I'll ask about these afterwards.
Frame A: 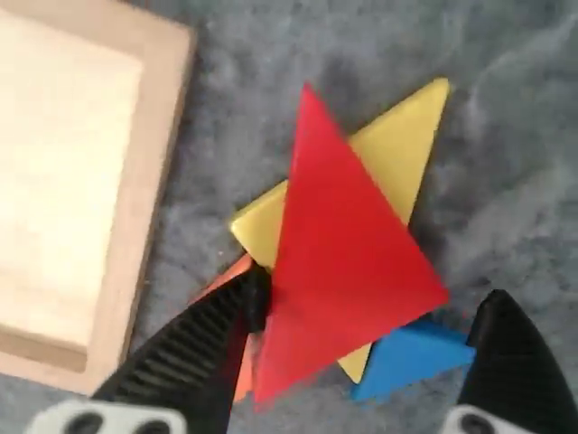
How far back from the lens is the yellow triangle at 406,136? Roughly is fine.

104 millimeters

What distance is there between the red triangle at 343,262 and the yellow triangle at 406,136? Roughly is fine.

37 millimeters

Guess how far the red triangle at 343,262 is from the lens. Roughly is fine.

108 millimeters

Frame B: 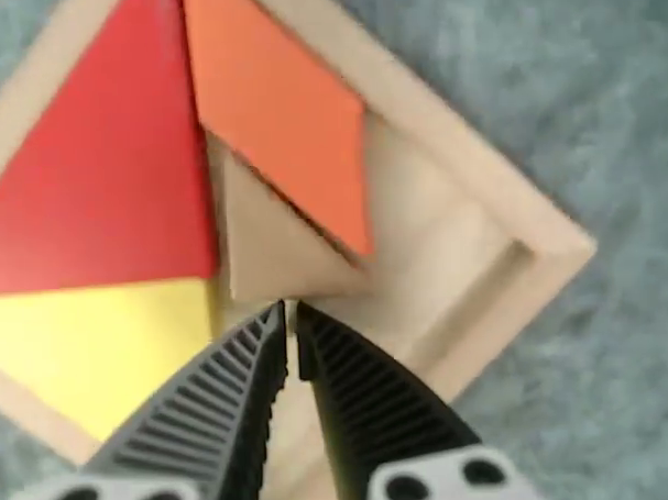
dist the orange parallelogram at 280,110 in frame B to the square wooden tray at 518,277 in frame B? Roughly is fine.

64 millimeters

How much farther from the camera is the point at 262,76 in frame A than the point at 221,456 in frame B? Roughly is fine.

26 millimeters

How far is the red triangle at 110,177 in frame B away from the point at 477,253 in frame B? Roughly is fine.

84 millimeters

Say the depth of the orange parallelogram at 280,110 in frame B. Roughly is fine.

105 millimeters

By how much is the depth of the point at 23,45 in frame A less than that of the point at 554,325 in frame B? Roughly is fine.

20 millimeters

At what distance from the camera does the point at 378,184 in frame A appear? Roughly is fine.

109 millimeters

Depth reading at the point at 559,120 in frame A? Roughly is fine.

108 millimeters

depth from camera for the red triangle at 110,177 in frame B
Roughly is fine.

109 millimeters

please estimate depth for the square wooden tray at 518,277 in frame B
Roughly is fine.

111 millimeters

